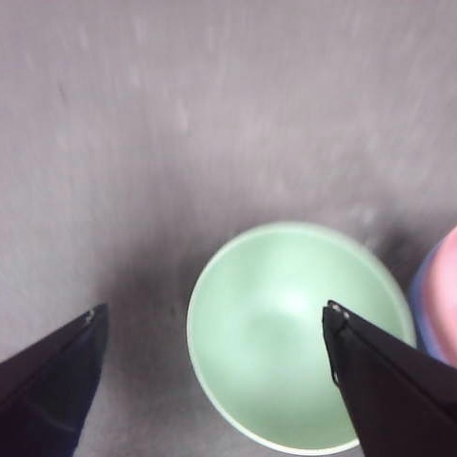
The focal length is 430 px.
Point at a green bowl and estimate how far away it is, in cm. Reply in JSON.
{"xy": [295, 329], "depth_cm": 35.5}
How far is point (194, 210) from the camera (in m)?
0.413
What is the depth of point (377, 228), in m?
0.419
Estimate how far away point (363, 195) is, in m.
0.435
